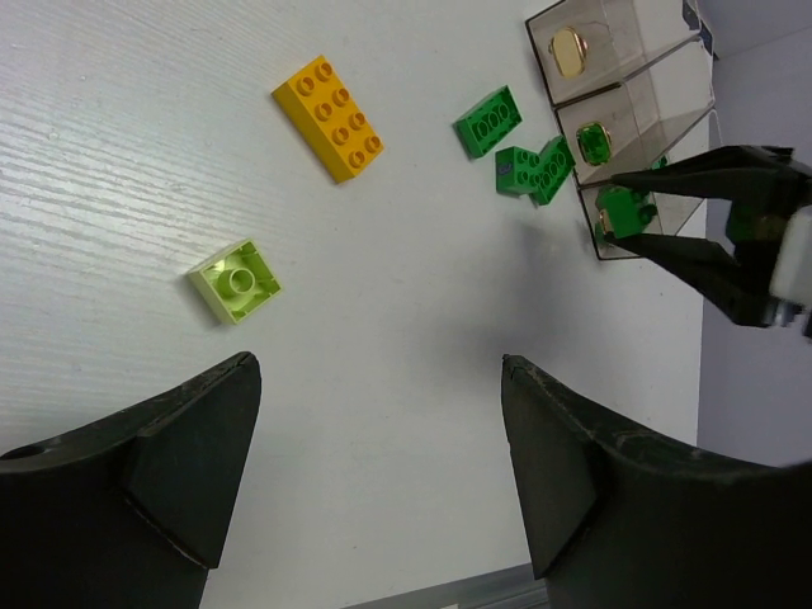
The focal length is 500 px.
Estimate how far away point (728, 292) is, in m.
0.287
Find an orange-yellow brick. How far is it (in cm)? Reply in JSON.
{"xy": [314, 98], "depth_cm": 27.5}
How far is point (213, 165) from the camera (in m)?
0.259
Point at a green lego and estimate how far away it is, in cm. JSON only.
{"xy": [235, 279], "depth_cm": 25.4}
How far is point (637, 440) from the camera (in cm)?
8.2
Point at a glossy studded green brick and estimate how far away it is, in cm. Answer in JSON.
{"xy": [517, 164], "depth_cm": 39.1}
